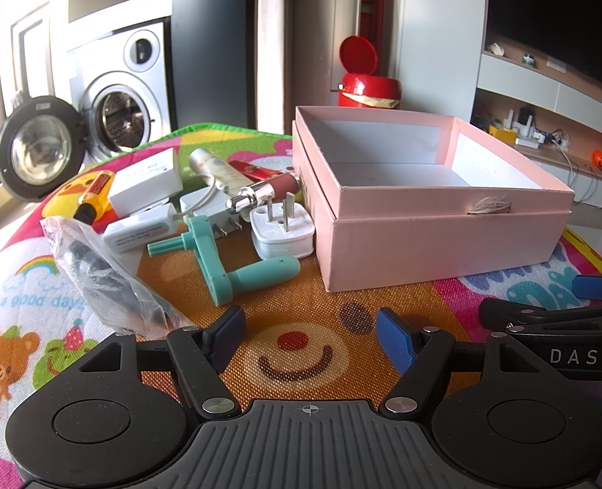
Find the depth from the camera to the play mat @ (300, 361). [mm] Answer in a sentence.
Looking through the camera, the play mat @ (300, 361) is about 145 mm away.
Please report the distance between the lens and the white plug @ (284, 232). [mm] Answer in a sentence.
The camera is separated from the white plug @ (284, 232) by 193 mm.
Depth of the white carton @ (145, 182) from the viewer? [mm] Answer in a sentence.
The white carton @ (145, 182) has a depth from the camera of 238 mm.
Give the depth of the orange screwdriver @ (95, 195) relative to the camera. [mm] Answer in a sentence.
The distance between the lens and the orange screwdriver @ (95, 195) is 233 mm.
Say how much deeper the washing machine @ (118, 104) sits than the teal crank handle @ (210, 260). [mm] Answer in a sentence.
With the teal crank handle @ (210, 260) set to zero depth, the washing machine @ (118, 104) sits at 1036 mm.
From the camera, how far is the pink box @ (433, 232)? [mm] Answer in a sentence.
Looking through the camera, the pink box @ (433, 232) is about 159 mm away.
